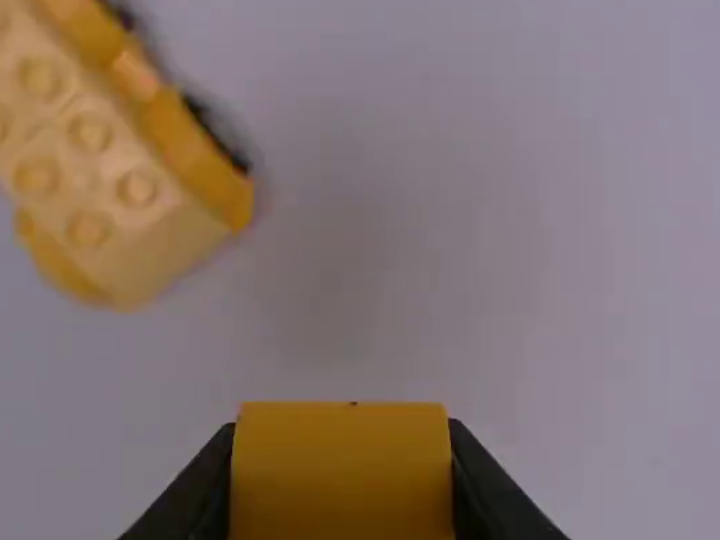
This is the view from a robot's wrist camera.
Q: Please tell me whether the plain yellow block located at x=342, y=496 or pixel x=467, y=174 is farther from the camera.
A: pixel x=467, y=174
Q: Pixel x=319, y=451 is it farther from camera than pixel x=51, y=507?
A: no
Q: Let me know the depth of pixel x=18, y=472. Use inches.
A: 7.0 in
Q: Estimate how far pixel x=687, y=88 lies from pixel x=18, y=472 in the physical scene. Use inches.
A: 10.1 in
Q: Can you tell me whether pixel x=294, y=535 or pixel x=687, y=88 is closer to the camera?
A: pixel x=294, y=535
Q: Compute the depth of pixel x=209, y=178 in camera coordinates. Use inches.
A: 5.3 in
